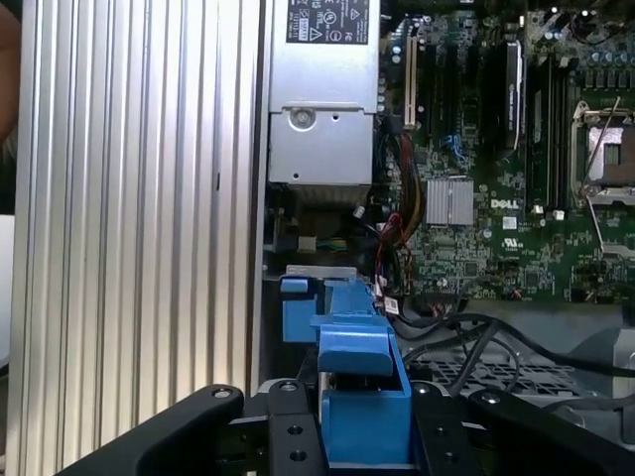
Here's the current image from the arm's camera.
For my depth test, please say which of the spot at <212, 292> and the blue carrier at pixel <357, 382> is the farther object.
A: the blue carrier at pixel <357, 382>
B: the spot at <212, 292>
B
Quick one: depth of the spot at <311, 133>?
A: 23.6 centimeters
B: 15.0 centimeters
C: 37.1 centimeters
D: 9.6 centimeters
A
Let me check the distance from the blue carrier at pixel <357, 382> to the spot at <473, 315>.
A: 118.3 centimeters
B: 30.3 centimeters
C: 59.9 centimeters
B
What distance separates the spot at <316, 113> from the camera?
A: 23.6 centimeters
B: 7.7 centimeters
C: 13.5 centimeters
D: 41.2 centimeters
A
So how far away from us is the spot at <549, 402> in this picture?
A: 16.2 centimeters
B: 9.0 centimeters
C: 28.9 centimeters
D: 5.0 centimeters
C
Camera-wise, the spot at <473, 315> or the spot at <278, 68>, which is closer?
A: the spot at <473, 315>
B: the spot at <278, 68>
B
